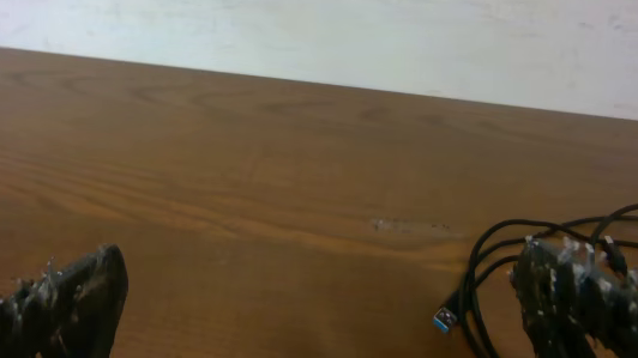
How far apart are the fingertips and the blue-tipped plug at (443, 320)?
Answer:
9 inches
